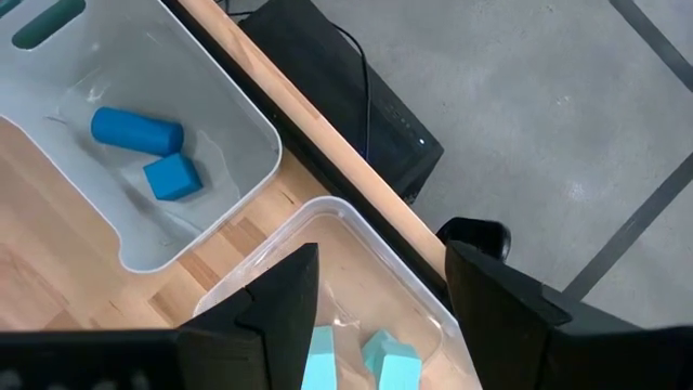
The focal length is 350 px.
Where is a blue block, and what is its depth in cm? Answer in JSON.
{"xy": [123, 129], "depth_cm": 28.6}
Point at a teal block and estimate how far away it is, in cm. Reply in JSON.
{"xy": [393, 363], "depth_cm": 26.5}
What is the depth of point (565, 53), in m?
1.27
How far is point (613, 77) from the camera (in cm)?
128.0
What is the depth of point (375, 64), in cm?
119.6
